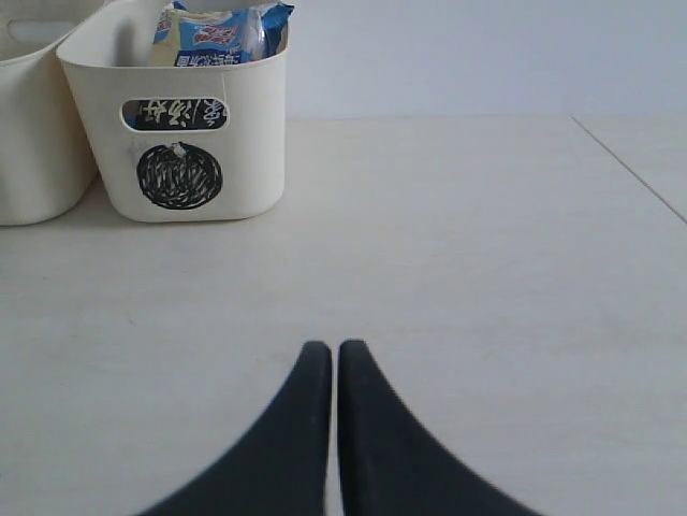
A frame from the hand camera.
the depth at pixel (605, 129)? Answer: 25.5 inches.
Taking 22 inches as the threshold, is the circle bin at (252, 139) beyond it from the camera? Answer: No.
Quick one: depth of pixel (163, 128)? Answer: 16.1 inches.
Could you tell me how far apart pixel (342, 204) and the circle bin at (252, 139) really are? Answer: 4.5 inches.
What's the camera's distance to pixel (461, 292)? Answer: 15.6 inches.
